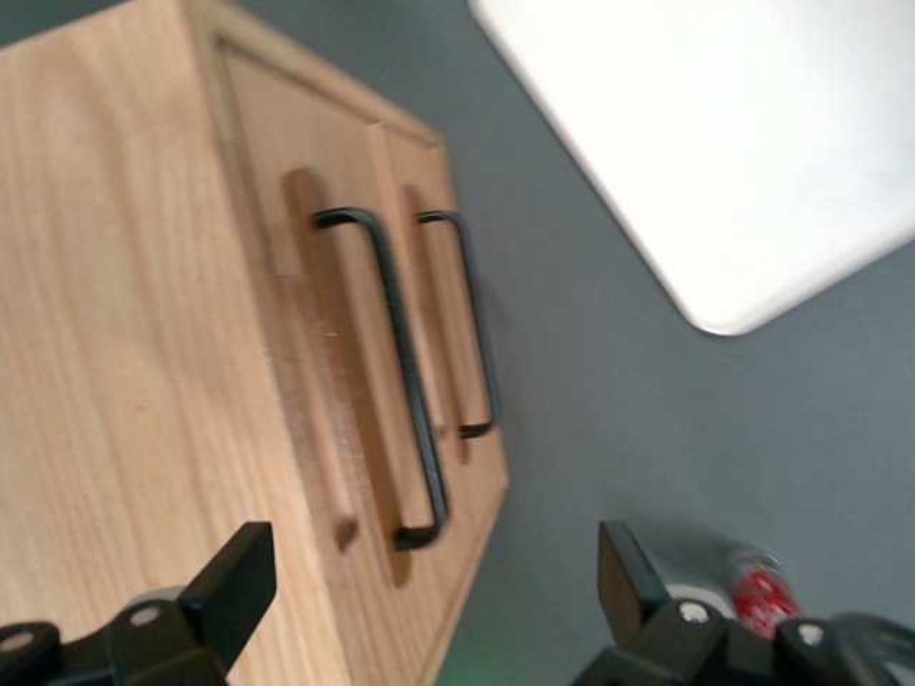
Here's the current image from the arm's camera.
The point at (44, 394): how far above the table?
around 33.2 centimetres
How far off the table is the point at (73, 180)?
around 33.2 centimetres
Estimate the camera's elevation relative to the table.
around 51.2 centimetres
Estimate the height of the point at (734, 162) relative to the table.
around 0.0 centimetres
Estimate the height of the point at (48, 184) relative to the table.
around 33.2 centimetres
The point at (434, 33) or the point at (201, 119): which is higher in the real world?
the point at (201, 119)
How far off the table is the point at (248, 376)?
around 33.6 centimetres
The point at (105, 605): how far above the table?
around 33.5 centimetres
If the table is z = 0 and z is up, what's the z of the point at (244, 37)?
around 29.5 centimetres
